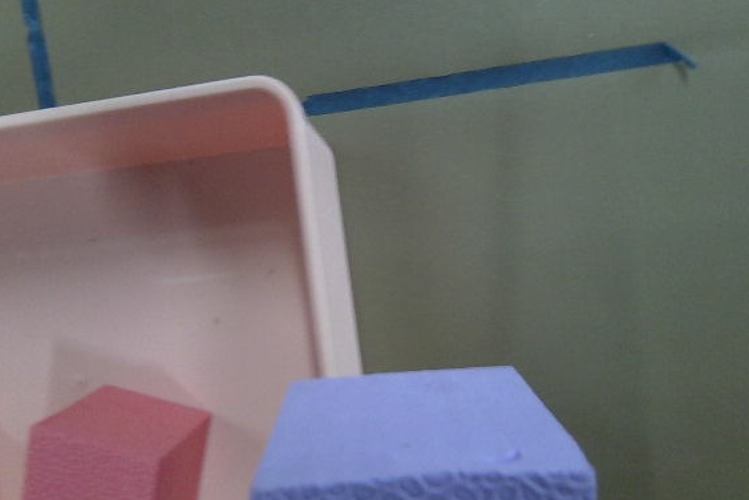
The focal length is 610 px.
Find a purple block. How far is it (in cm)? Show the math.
Location: (442, 479)
Edges: (256, 476), (594, 476)
Size in the image = 594 - 256 = 338 px
Actual size ≈ 5.4 cm
Distance from the camera = focal length × actual size / size in the image = 610 × 5.4 / 338 = 9.7 cm
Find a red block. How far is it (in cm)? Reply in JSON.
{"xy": [116, 460], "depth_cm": 26.8}
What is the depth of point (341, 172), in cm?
30.6
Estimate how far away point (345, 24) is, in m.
0.30
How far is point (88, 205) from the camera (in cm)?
32.4
